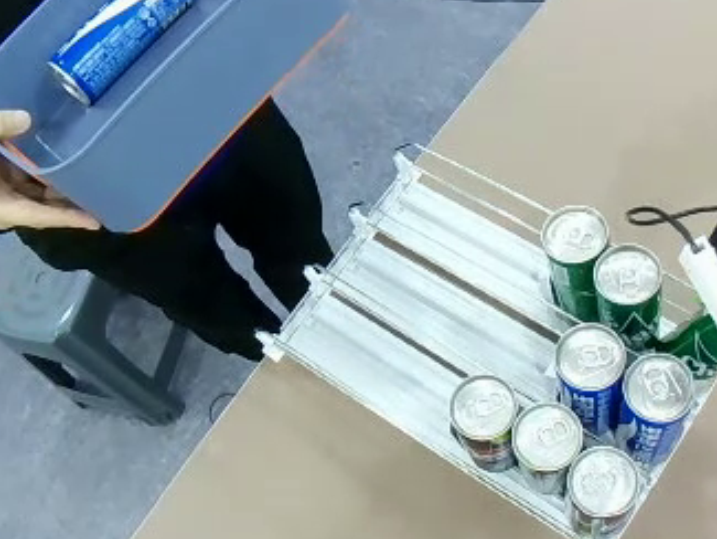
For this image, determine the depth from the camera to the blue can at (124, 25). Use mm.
I'd say 618 mm.

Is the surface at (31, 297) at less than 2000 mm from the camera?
Yep.

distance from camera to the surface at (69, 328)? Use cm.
Maybe 146.4 cm.

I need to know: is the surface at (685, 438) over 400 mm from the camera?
Yep.

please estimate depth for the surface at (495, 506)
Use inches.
Depth: 25.7 in.

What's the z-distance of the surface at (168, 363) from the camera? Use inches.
I'd say 69.8 in.

